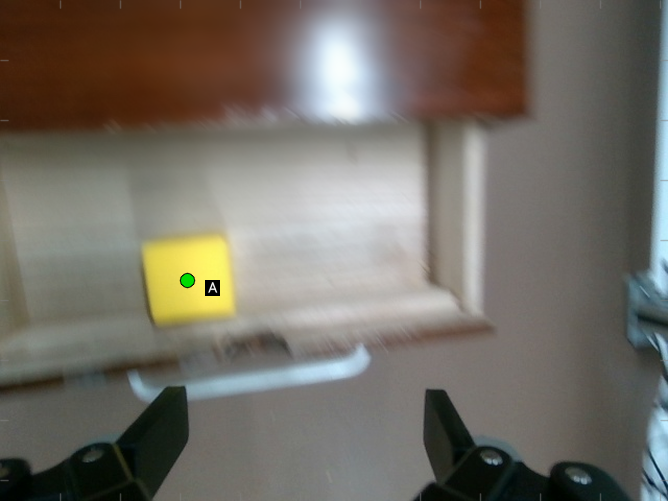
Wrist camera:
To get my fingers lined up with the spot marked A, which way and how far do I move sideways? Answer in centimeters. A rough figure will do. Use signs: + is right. -9
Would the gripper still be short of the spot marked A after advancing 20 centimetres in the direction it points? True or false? False.
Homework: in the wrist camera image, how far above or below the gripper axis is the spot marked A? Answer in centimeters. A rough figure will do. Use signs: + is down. -3
